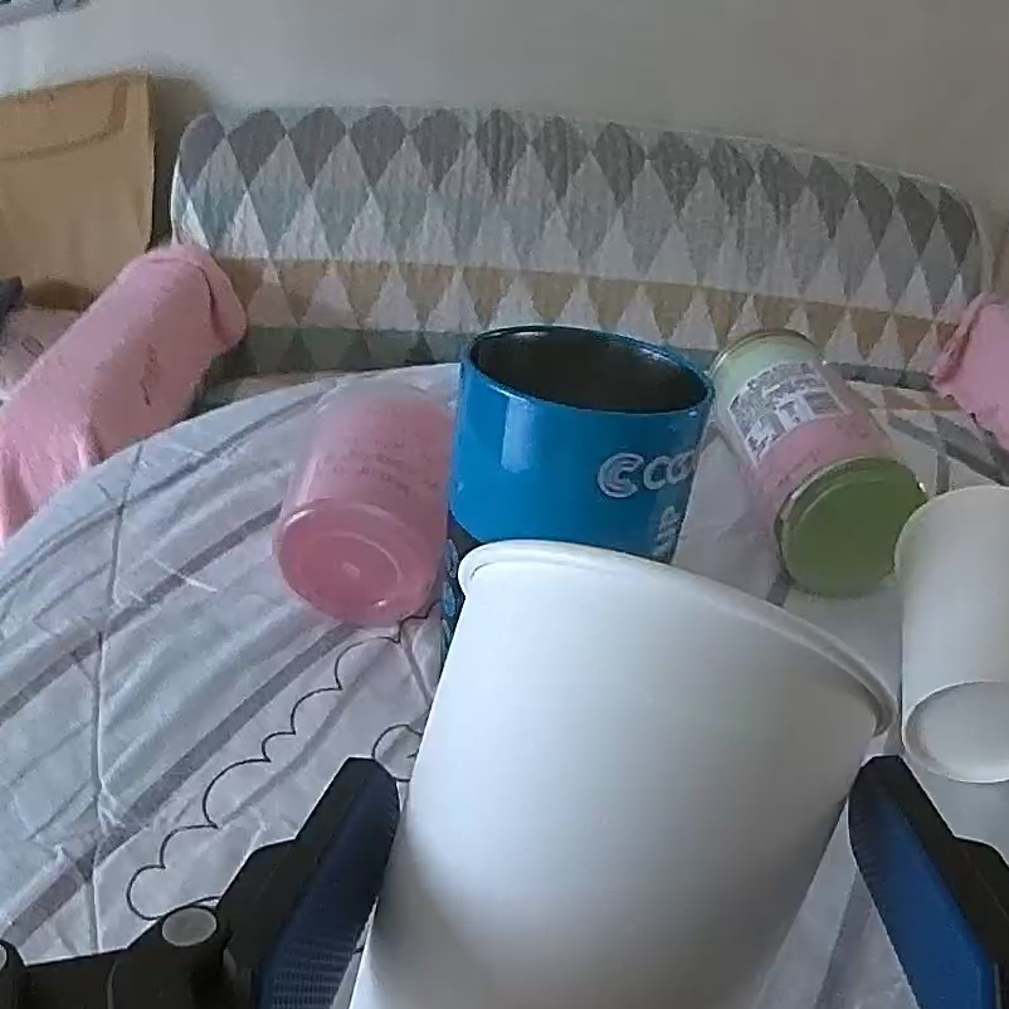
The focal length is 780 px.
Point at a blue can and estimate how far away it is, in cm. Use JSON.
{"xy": [580, 456], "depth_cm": 17.0}
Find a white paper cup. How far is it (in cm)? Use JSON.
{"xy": [612, 871], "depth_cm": 8.6}
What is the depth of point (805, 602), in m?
0.295
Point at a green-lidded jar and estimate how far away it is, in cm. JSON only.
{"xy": [819, 462], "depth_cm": 27.4}
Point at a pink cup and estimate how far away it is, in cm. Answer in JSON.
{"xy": [366, 525], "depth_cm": 22.8}
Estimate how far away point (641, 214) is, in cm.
121.4
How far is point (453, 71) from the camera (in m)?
1.150
